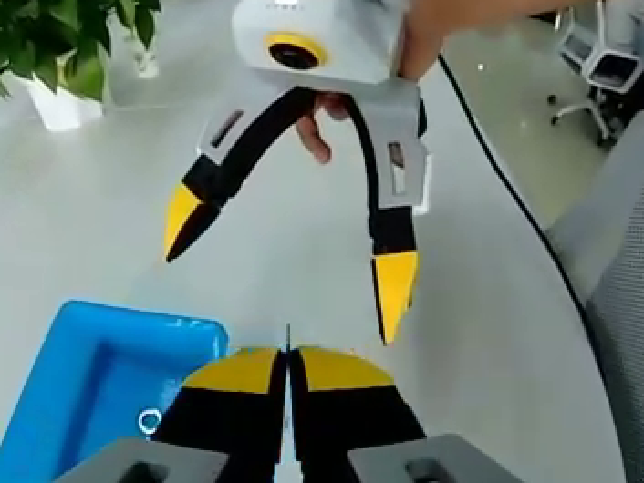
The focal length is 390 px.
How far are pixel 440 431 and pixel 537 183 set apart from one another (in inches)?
69.01

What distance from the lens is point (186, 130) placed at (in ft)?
1.582

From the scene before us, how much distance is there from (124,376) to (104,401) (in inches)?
1.01

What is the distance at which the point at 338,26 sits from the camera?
13.2 centimetres

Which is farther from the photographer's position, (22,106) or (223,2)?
(223,2)

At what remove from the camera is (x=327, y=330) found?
279mm

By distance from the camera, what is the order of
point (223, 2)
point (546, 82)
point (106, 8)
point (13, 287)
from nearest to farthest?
point (13, 287) → point (106, 8) → point (223, 2) → point (546, 82)

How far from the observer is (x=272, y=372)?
10.3 cm

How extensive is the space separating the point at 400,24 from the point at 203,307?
242mm

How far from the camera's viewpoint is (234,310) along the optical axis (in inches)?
11.40

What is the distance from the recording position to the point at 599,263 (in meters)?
0.282

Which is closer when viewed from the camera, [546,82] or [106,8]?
[106,8]

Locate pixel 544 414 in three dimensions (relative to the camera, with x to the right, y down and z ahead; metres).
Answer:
(0.158, 0.129, 0.220)

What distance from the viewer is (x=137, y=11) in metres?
0.396

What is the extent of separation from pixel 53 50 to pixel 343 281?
1.465 feet

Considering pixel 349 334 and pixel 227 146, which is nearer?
pixel 227 146

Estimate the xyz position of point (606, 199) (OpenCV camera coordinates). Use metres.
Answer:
(0.255, -0.023, 0.274)

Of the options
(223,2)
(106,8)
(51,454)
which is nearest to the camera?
(51,454)

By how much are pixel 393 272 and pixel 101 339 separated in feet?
0.696

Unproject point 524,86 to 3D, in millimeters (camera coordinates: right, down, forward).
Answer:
(1546, -1072, 2416)

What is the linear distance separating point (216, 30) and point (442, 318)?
2.947ft

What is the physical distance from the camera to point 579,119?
208.0 cm

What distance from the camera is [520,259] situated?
0.319 metres
